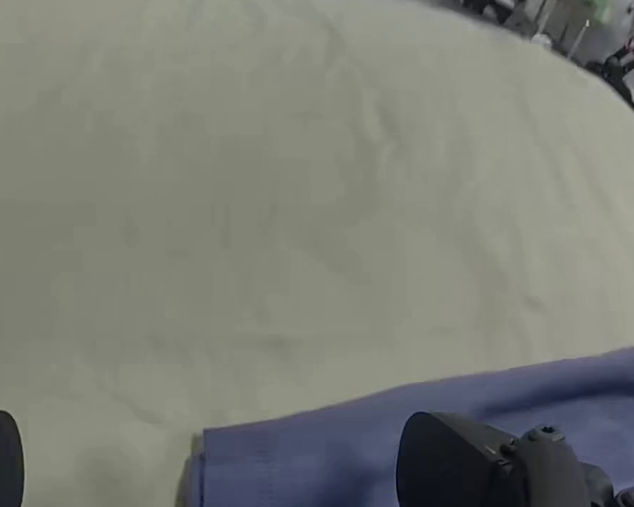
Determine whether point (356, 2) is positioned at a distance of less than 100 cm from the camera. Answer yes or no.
Yes

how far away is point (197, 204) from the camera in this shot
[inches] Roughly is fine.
7 in

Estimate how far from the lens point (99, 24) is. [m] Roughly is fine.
0.28 m

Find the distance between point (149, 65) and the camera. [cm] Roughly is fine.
25 cm

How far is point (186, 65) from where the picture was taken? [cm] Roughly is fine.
27 cm

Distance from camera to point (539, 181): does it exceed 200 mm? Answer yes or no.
Yes

